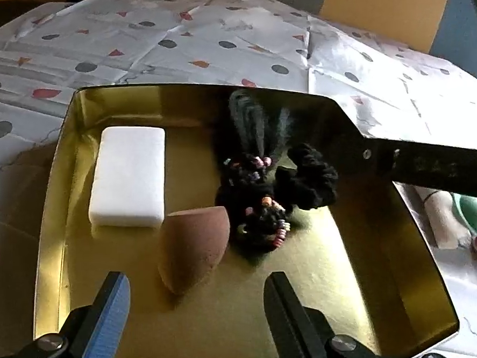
Side to side, the width of the brown makeup sponge at column 192, row 238 is about 4.6 cm.
The 3D distance between the white sponge at column 127, row 196 and the brown makeup sponge at column 192, row 238 comes to 6.9 cm.
The breadth of the white sponge at column 127, row 196 is about 5.7 cm.
Out of the brown makeup sponge at column 192, row 238 and the white sponge at column 127, row 196, closest to the camera is the brown makeup sponge.
